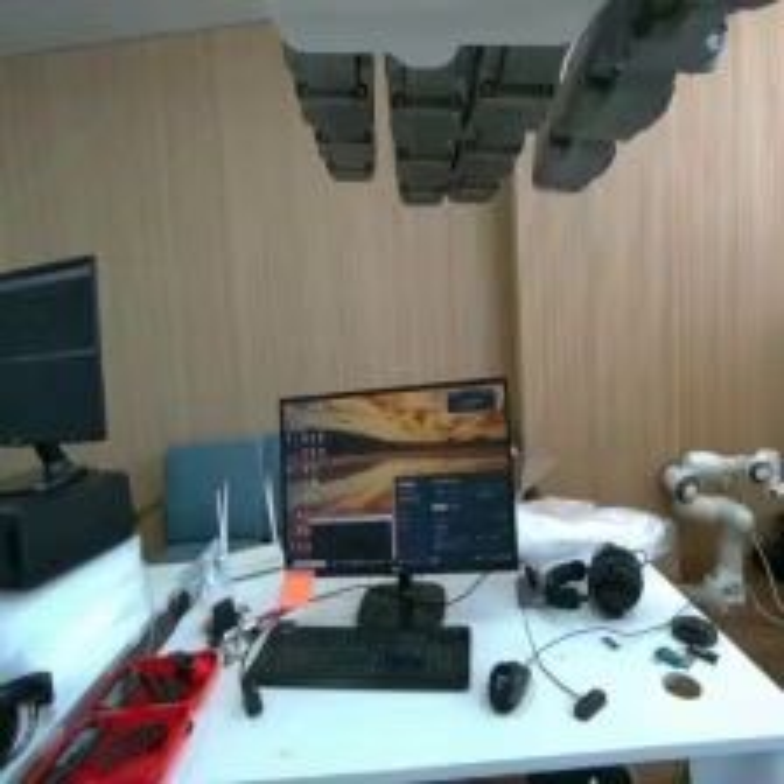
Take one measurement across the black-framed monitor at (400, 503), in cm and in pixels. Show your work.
Actual span ≈ 53.2 cm
Edge pixels: (286, 510), (513, 497)
Apparent span = √((513 - 286)² + (510 - 497)²) = 227 px
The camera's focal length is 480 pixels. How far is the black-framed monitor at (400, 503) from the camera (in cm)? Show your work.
Distance from the camera = focal length · actual span / apparent span = 480 · 53.2 / 227 = 112.5 cm
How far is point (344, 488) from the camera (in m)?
1.130
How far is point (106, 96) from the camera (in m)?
2.853
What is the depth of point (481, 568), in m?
1.069
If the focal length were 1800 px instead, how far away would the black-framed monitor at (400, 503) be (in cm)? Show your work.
Distance from the camera = focal length · actual span / apparent span = 1800 · 53.2 / 227 = 421.9 cm
